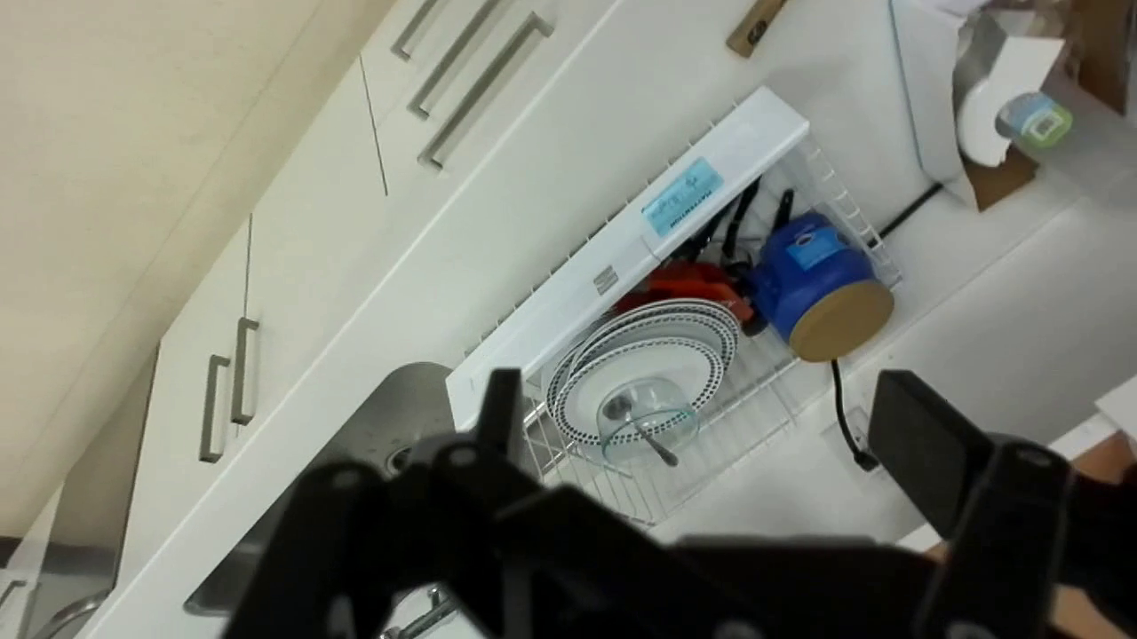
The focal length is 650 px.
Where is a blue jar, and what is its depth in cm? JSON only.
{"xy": [812, 270], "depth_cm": 87.5}
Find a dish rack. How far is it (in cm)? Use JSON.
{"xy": [737, 419], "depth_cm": 110.7}
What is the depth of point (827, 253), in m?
0.882
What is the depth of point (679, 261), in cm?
90.8
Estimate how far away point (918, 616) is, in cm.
7.4
